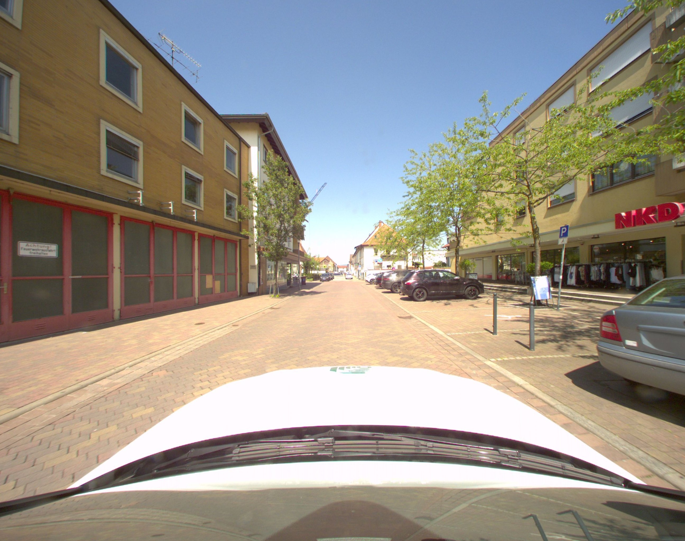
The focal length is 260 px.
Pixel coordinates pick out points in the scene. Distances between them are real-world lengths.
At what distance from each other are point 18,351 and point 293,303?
9167 millimetres

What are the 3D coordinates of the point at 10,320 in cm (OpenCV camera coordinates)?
(-777, 117, 591)

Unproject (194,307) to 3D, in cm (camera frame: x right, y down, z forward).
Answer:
(-687, 171, 1151)

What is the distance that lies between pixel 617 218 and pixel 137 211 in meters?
17.9

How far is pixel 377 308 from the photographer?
444 inches

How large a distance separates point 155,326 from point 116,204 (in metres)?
3.87

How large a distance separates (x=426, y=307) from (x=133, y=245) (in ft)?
37.2

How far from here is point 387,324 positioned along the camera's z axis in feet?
25.2

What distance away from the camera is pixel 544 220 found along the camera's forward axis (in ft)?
56.3

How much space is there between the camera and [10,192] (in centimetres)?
594

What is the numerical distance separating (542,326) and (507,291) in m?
10.3

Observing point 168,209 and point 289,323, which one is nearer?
point 289,323

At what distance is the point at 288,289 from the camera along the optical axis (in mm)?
24173

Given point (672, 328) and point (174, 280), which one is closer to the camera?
point (672, 328)

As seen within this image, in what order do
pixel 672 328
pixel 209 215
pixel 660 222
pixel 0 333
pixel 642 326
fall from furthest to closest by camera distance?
pixel 209 215 > pixel 660 222 > pixel 0 333 > pixel 642 326 > pixel 672 328

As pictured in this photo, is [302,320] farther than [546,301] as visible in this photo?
No

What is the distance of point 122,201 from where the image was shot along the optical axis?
26.0ft

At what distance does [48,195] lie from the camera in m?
6.65

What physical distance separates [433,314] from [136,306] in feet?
34.6

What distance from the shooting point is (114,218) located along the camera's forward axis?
8296 mm

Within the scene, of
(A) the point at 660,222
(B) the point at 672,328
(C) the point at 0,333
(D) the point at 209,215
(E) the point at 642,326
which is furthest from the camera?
(D) the point at 209,215

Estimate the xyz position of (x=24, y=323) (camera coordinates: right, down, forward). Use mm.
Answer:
(-7742, 1285, 6150)

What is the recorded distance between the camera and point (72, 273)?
7.15 m
